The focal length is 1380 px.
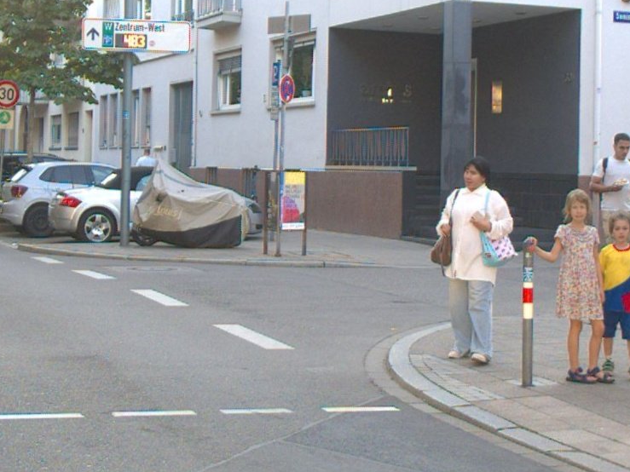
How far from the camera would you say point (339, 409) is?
868 cm

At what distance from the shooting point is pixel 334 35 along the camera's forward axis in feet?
92.4

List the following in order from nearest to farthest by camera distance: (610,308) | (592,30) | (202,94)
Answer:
(610,308) < (592,30) < (202,94)

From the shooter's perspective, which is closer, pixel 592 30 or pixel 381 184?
pixel 592 30

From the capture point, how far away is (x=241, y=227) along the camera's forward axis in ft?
73.7

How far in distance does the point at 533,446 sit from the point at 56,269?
36.6ft

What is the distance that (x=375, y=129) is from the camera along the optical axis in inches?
1042

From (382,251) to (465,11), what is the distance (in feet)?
13.7

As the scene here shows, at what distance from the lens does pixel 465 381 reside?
9674 millimetres

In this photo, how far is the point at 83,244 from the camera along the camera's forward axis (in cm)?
2346

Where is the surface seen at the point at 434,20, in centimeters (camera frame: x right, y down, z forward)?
(229, -397, 2648)

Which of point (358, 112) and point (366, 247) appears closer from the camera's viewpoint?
point (366, 247)

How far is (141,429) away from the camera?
7.83m

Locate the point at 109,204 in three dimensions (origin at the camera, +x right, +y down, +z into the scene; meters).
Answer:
(-3.66, -0.55, 24.41)

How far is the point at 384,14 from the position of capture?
25809 millimetres

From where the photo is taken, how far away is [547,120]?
25.2 m

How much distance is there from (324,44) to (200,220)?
7152 mm

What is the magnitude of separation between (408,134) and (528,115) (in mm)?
2369

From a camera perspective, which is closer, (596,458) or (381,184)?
(596,458)

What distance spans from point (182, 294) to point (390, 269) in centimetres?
564

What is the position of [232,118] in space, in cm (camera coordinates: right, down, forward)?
(-204, -276, 3389)

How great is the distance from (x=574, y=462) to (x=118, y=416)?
106 inches

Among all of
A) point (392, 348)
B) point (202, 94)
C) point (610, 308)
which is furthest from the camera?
point (202, 94)
